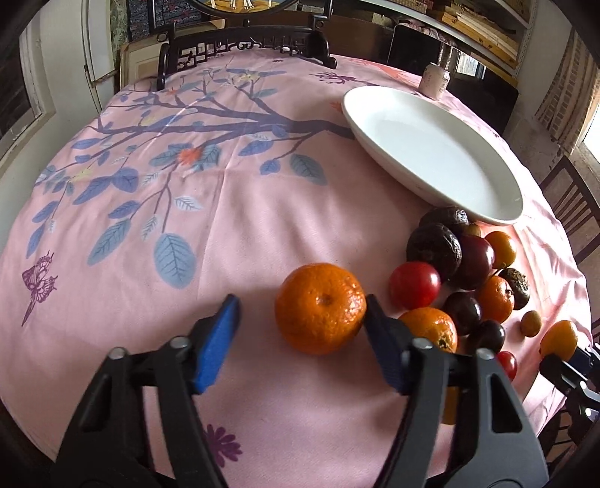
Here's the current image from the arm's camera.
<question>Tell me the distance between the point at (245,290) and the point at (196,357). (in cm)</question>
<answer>6.0 centimeters or so.</answer>
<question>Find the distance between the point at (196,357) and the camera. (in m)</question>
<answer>Depth: 0.067 meters.</answer>
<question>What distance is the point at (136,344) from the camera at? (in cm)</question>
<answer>9.6 centimeters or so.</answer>
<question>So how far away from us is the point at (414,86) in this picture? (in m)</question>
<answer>Somewhere near 0.453 meters.</answer>
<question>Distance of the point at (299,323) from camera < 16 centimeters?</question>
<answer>yes</answer>
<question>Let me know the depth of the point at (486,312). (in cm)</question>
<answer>About 11.5 centimeters.</answer>
